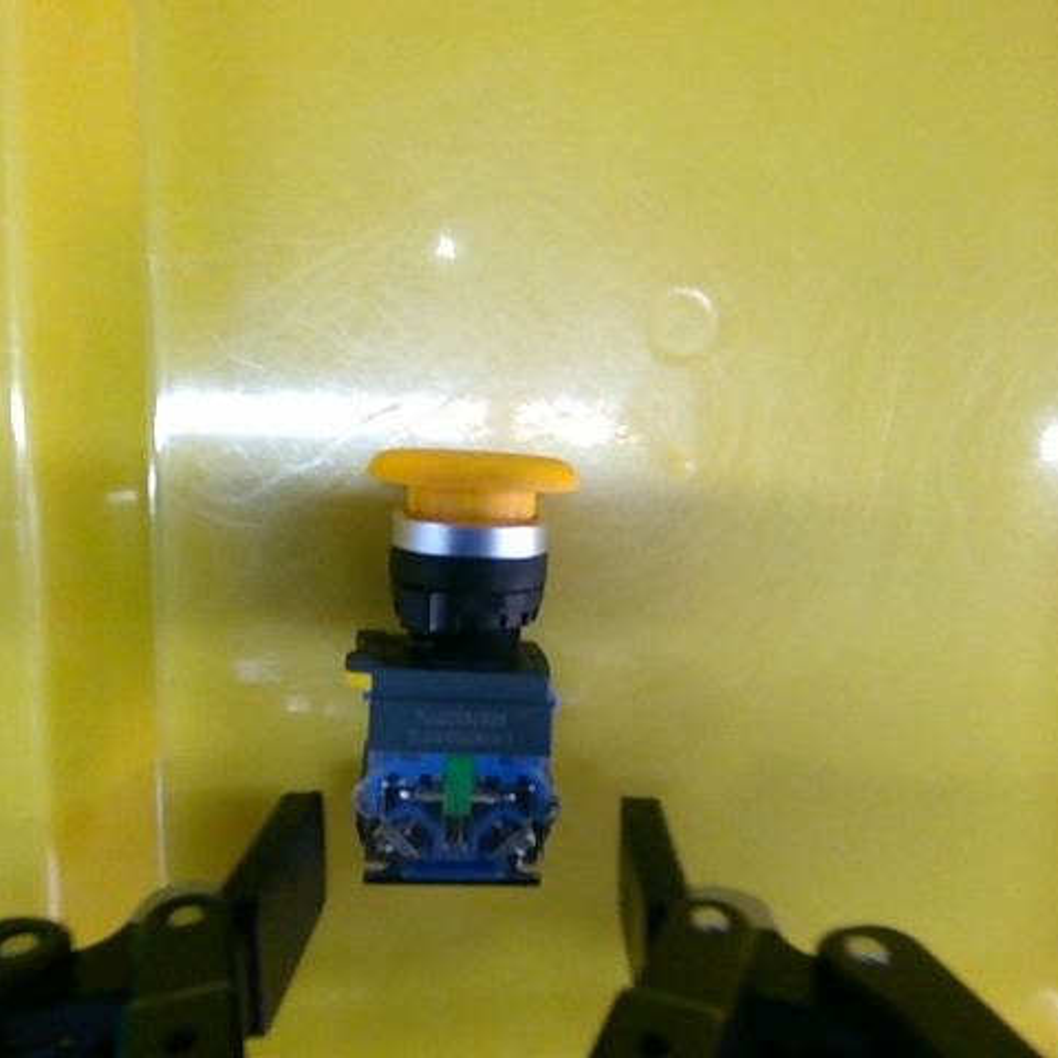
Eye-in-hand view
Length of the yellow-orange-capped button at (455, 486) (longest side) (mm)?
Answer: It comes to about 32 mm.
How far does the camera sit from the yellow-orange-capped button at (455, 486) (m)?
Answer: Depth: 0.152 m.
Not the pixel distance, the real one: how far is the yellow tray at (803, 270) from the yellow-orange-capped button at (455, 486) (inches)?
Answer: About 3.6 in, straight-line.
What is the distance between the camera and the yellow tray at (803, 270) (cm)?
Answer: That's 18.2 cm.
